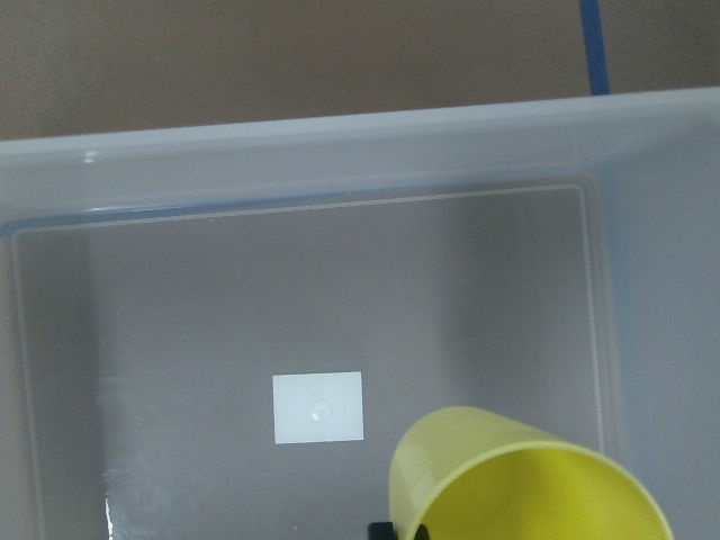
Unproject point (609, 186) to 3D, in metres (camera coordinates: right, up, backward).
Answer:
(0.128, 0.045, -0.269)

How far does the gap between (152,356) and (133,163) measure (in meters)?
0.112

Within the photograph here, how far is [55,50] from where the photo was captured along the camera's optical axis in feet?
0.843

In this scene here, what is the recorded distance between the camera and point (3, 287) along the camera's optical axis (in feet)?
0.844

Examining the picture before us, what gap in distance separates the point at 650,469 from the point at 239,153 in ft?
0.841

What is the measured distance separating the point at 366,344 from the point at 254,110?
130mm

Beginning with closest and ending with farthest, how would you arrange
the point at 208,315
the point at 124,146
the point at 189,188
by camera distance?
the point at 124,146
the point at 189,188
the point at 208,315

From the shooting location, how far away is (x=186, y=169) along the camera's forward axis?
0.667ft

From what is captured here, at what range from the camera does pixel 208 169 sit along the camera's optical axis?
20.7 cm

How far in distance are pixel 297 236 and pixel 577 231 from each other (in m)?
0.143

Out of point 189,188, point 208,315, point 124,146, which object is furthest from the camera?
point 208,315

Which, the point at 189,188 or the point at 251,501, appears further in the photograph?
the point at 251,501

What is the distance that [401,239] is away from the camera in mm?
265

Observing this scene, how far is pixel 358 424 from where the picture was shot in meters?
0.264

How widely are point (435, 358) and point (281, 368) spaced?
0.256 ft

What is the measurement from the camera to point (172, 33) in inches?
10.19

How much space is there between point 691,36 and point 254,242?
0.249 meters

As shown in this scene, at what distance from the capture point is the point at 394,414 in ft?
0.871

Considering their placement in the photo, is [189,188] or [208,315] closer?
[189,188]

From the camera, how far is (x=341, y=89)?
10.34 inches

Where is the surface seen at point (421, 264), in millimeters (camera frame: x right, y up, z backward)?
(31, 4, -265)

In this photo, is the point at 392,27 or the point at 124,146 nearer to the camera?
the point at 124,146

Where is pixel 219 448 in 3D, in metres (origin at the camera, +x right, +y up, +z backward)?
(-0.070, -0.088, -0.262)
